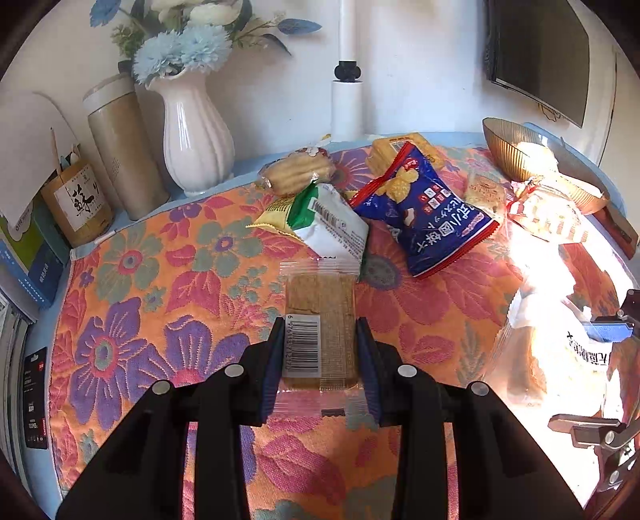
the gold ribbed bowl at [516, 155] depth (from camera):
23 centimetres
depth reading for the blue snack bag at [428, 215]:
17 centimetres
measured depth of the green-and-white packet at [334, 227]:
17 centimetres
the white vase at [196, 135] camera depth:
23 centimetres
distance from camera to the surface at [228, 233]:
22 centimetres
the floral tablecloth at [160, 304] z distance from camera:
17 centimetres
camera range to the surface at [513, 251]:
19 centimetres
